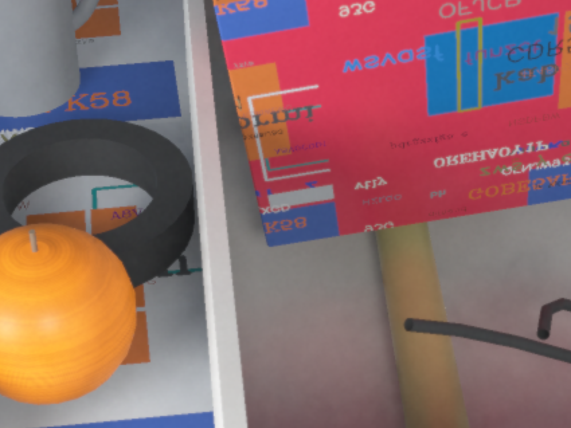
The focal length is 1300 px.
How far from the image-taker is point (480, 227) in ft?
2.10

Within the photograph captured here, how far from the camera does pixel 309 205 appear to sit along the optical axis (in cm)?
56.4

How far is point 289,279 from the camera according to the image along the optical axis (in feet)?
2.00

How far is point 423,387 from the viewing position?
526 mm

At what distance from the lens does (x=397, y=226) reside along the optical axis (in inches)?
22.94

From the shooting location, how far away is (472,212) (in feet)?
1.91

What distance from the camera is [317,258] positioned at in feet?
2.04

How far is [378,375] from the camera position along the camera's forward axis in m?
0.56
